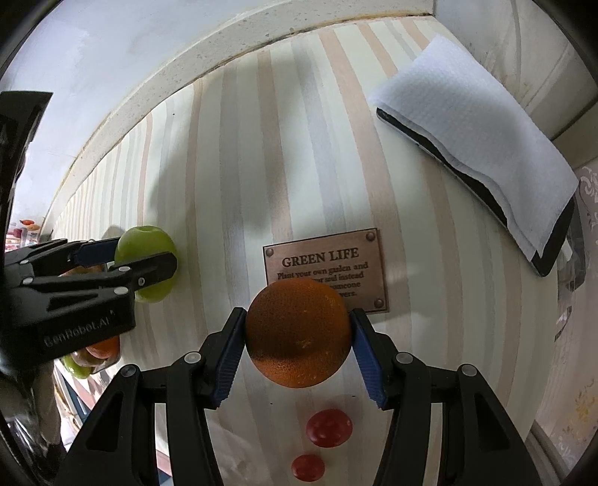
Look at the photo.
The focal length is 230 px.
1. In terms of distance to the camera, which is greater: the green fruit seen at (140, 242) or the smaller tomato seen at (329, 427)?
The green fruit.
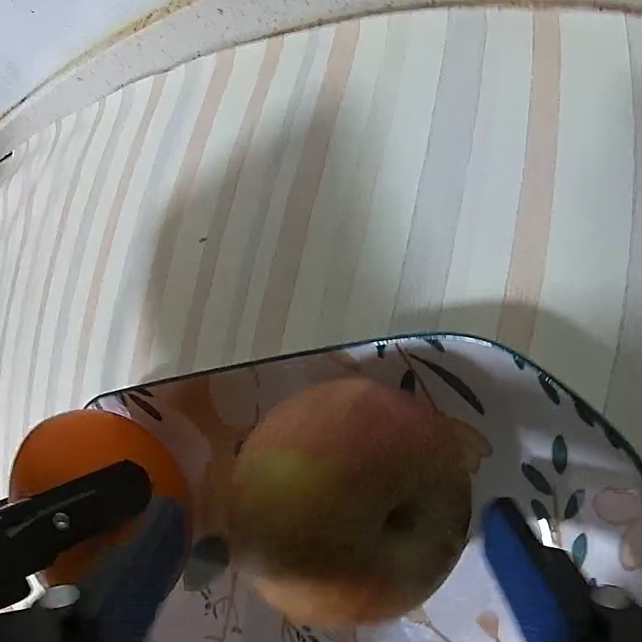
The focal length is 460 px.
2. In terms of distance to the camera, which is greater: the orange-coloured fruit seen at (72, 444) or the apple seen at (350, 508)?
The orange-coloured fruit.
